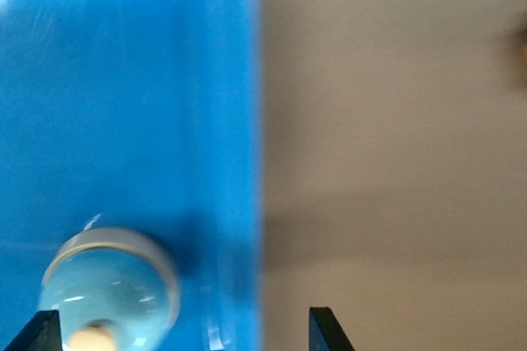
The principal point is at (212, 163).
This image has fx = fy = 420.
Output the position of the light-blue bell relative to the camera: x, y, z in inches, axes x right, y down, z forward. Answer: (-1.6, 2.1, 6.8)
